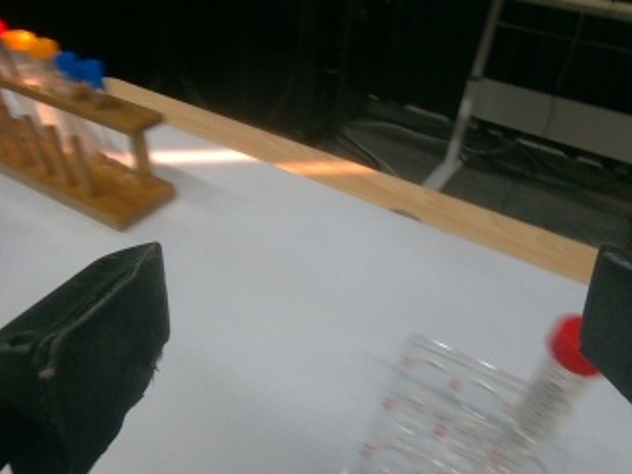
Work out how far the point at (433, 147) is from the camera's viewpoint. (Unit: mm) 1948 millimetres.
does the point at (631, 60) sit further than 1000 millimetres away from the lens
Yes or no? Yes.
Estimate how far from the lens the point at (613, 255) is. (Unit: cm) 7.8 centimetres.
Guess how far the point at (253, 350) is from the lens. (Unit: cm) 28.8 centimetres.
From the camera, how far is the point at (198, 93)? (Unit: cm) 167.9 centimetres.
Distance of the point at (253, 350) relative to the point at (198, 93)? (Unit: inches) 62.3 inches.
